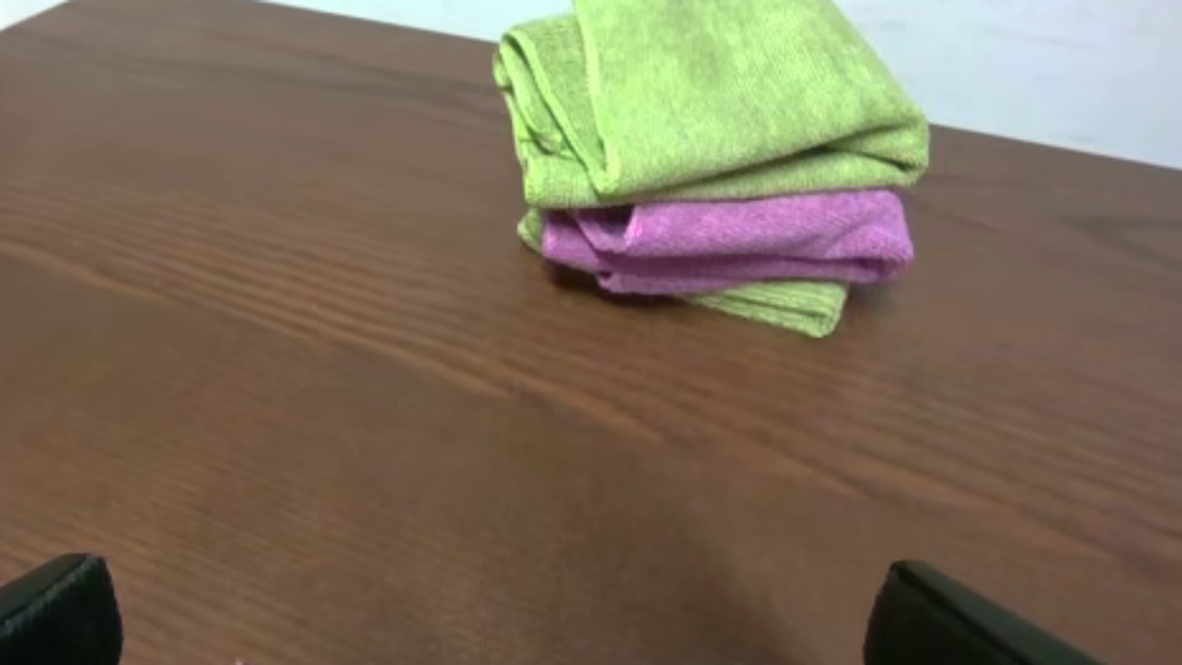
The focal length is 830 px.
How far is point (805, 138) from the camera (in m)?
0.311
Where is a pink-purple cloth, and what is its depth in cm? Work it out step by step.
Pixel: (663, 247)
Endpoints: (546, 254), (906, 235)
Size in pixels = sqrt((906 - 546)^2 + (254 - 235)^2) = 361 px
Actual size ≈ 14.6 cm
Distance from the camera = focal length * actual size / size in pixels = 830 * 14.6 / 361 = 33.6 cm
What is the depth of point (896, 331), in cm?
37.8
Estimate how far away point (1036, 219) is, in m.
0.462
